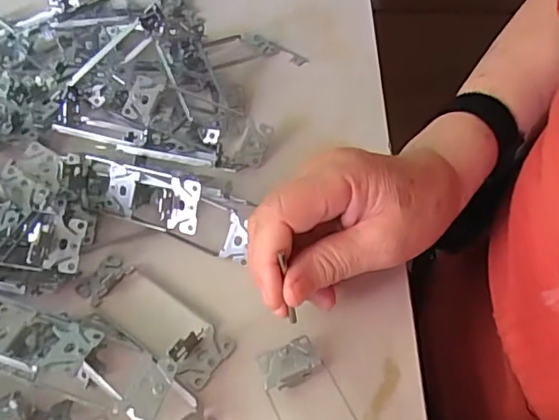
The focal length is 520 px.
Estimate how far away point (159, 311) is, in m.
0.305
